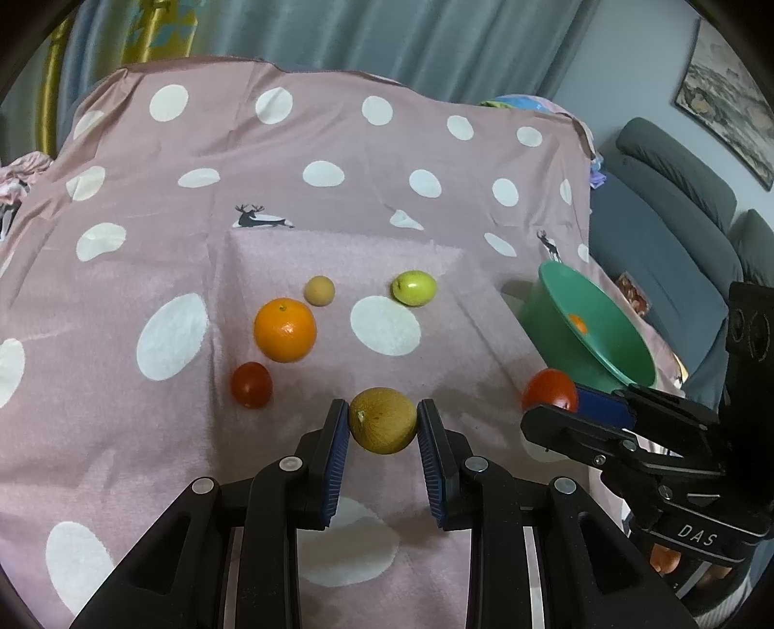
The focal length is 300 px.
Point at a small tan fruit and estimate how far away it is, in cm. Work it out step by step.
Position in the image: (320, 291)
Endpoints: (303, 291), (335, 291)
Size in the image = 335 - 303 = 32 px
Physical size ~ 2.9 cm
Distance = focal length * physical size / size in the image = 300 * 2.9 / 32 = 27.2 cm
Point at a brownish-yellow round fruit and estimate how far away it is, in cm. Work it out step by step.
Position in the image: (382, 420)
Endpoints: (349, 421), (417, 421)
Size in the image = 417 - 349 = 68 px
Physical size ~ 2.6 cm
Distance = focal length * physical size / size in the image = 300 * 2.6 / 68 = 11.5 cm
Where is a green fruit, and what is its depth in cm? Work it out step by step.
Position in the image: (414, 287)
Endpoints: (390, 288), (437, 288)
Size in the image = 437 - 390 = 47 px
Physical size ~ 4.8 cm
Distance = focal length * physical size / size in the image = 300 * 4.8 / 47 = 30.6 cm
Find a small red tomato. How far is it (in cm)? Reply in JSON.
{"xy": [250, 385], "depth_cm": 16.9}
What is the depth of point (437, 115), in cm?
52.0
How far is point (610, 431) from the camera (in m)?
0.087
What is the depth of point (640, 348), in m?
0.293
